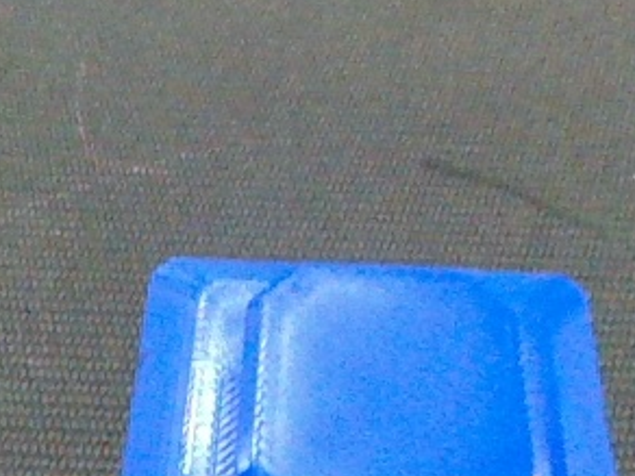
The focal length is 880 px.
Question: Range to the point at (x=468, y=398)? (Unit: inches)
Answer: 2.7 in

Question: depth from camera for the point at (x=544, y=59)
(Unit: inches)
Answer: 8.7 in

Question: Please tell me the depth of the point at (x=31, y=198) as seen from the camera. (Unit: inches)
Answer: 7.3 in

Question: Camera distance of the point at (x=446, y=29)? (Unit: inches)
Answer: 9.0 in

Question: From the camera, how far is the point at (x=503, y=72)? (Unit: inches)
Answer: 8.6 in

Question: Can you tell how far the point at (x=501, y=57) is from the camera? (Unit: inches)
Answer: 8.7 in

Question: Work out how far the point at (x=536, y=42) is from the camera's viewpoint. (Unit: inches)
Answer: 8.9 in

